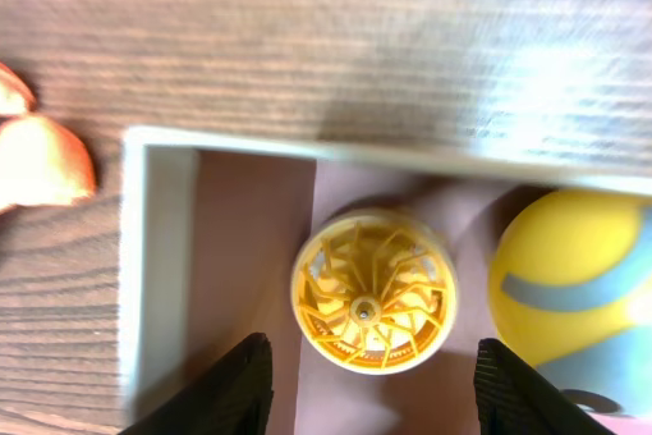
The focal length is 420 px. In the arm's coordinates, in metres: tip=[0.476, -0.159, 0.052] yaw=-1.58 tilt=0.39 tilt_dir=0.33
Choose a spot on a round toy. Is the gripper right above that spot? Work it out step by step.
Round toy: pixel (372, 274)
Spot straight below the gripper: (385, 313)
Error right in the image: about -0.003 m
Error up in the image: about 0.011 m
Image right, in the arm's axes = (cos(yaw), sin(yaw)) = (cos(-1.58), sin(-1.58)) = (-0.009, -1.000)
Image up, in the arm's axes = (-sin(yaw), cos(yaw)) = (1.000, -0.009)
Move = error right * image right + error up * image up = -0.003 * (-0.009, -1.000) + 0.011 * (1.000, -0.009) = (0.011, 0.003) m
Goal = tip + move = (0.476, -0.159) + (0.011, 0.003) = (0.487, -0.156) m
Distance to move = sqrt(0.011^2 + 0.003^2) = 0.011 m
Lined up (within 0.02 m)? 0.011 < 0.02, so yes
